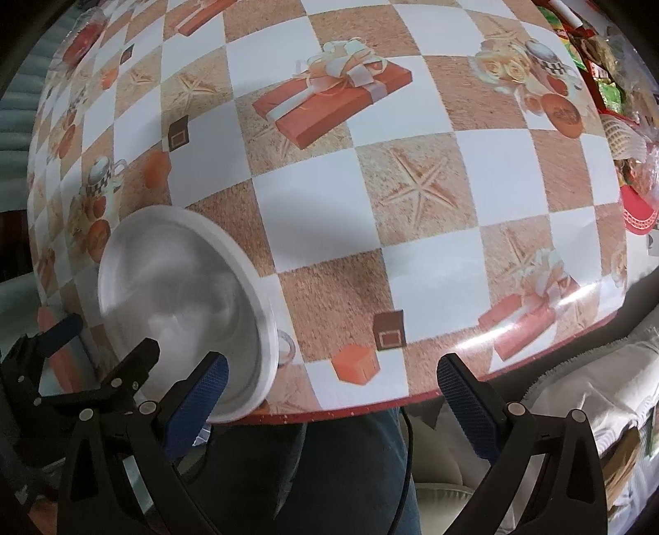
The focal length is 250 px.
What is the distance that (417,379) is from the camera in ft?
0.665

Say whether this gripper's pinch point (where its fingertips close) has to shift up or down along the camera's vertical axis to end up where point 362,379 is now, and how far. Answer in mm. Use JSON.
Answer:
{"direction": "down", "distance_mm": 49}

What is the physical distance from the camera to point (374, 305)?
0.193 meters

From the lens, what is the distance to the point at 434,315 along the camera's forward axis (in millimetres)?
190

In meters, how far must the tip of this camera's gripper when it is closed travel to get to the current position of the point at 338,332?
0.071

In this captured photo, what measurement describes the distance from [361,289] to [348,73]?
17.6 centimetres

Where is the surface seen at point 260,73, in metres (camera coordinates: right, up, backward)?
(-0.059, 0.173, -0.155)

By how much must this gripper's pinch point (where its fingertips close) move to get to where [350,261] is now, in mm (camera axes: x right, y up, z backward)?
(13, 51, -58)

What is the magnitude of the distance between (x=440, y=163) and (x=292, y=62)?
0.484ft

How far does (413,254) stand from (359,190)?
6.1 centimetres

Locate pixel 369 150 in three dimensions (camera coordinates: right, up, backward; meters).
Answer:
(0.028, 0.094, -0.168)

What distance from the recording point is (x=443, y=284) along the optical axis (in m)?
0.184

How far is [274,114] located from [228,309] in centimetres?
15.8

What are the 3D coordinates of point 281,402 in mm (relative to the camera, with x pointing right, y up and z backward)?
(-47, -116, -219)

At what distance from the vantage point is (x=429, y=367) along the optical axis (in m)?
0.199

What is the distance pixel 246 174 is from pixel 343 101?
94 mm

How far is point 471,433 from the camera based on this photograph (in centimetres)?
7.4

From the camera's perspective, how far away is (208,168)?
6.99 inches

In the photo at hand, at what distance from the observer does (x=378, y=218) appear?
179 millimetres

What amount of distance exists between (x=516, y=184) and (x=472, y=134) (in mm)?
55

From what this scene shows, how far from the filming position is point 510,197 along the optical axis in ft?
0.535

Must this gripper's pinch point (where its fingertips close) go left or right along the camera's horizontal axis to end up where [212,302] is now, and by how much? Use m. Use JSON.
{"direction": "left", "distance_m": 0.096}
